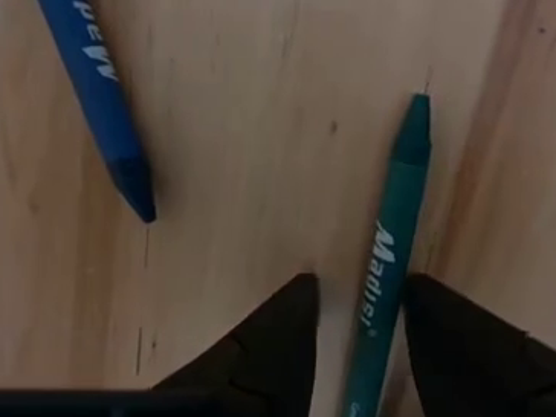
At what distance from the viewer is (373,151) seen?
96 millimetres

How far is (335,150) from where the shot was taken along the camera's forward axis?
9.6 centimetres

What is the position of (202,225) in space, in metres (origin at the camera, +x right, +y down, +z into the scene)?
(-0.015, 0.003, 0.101)

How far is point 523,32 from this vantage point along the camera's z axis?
0.294 feet

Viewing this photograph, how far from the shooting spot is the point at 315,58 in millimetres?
92

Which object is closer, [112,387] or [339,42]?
[339,42]

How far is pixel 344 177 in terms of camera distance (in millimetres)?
98

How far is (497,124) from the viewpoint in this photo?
3.71 inches

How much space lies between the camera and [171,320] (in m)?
0.106

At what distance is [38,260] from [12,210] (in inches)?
0.43

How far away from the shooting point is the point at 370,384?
4.06 inches

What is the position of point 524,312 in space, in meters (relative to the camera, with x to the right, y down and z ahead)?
(0.055, 0.023, 0.105)

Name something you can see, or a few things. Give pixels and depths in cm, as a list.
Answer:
- teal crayon (385,272): 9.6 cm
- blue crayon (83,66): 8.8 cm

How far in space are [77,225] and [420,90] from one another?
0.072 m

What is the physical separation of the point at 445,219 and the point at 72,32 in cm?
7.7

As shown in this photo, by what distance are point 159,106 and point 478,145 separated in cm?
6.2

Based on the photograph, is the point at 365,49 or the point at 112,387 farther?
the point at 112,387
